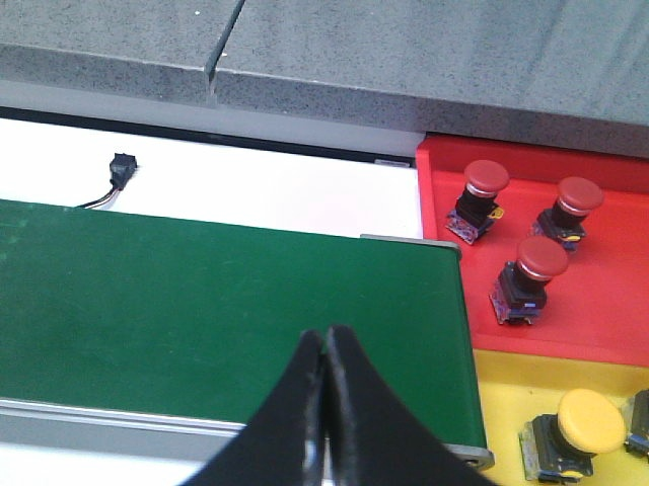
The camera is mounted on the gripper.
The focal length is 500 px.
Q: distance from camera to the spot at pixel (291, 160)? Answer in cm.
A: Roughly 54.3 cm.
Q: I want to know how far the spot at pixel (205, 216) is from the camera. Answer in cm.
A: I'd say 47.8 cm.
Q: the spot at pixel (89, 169) or the spot at pixel (456, 414) nearer to camera
A: The nearer one is the spot at pixel (456, 414).
Q: For this photo, is the spot at pixel (195, 442) or the spot at pixel (104, 73) closer to the camera?
A: It looks like the spot at pixel (195, 442) is nearer.
Q: Does the spot at pixel (65, 191) fall at a range of less than 24 cm from the camera? Answer yes or no.
A: no
Q: I'm wondering how far the spot at pixel (65, 191) is from the spot at pixel (195, 442). Answer in cm.
A: I get 29.8 cm.
Q: What's the spatial distance between the spot at pixel (291, 160) and the spot at pixel (89, 169)? Answer in cm.
A: Looks like 20.4 cm.
